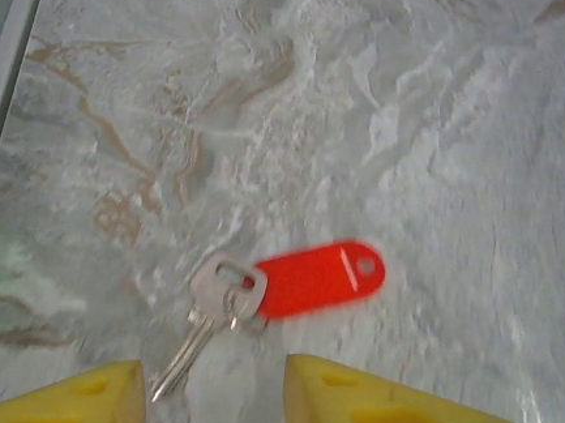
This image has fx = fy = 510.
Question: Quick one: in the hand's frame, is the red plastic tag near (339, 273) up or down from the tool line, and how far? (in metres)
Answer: Down by 0.029 m

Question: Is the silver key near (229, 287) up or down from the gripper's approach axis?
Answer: Down

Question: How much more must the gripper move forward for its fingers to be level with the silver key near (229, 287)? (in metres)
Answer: 0.073 m

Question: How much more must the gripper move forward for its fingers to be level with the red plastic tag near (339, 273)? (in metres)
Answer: 0.076 m

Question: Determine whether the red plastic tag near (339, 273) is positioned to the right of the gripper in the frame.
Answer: Yes

